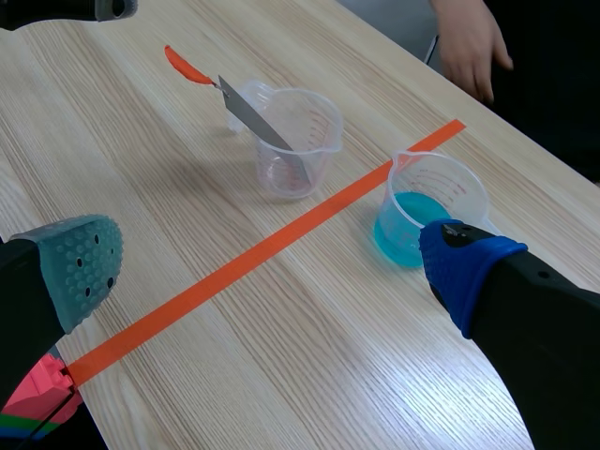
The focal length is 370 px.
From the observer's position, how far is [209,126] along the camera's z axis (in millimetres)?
453

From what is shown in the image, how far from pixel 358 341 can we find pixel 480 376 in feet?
0.379

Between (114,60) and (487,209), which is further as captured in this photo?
(114,60)

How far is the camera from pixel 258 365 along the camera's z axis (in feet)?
1.026

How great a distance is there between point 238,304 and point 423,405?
7.24 inches

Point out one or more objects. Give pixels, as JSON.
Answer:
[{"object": "empty cup", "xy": [292, 141]}, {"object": "orange-red handle", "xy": [186, 66]}]

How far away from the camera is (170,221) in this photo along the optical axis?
376 mm

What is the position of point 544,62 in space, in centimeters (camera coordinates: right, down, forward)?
(40.2, -27.1, 61.0)

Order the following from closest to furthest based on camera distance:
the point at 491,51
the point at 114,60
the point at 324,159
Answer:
the point at 324,159
the point at 114,60
the point at 491,51

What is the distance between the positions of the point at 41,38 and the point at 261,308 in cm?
49.3

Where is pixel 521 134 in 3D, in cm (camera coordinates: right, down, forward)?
(30.8, -12.7, 51.8)

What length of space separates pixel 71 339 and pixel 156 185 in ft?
0.562

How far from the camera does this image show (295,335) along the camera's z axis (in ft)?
1.083

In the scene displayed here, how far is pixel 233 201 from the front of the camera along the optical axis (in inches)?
15.69

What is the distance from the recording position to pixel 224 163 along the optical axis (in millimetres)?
424

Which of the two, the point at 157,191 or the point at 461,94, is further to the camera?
the point at 461,94

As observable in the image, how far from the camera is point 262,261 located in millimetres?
365

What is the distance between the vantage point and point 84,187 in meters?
0.385
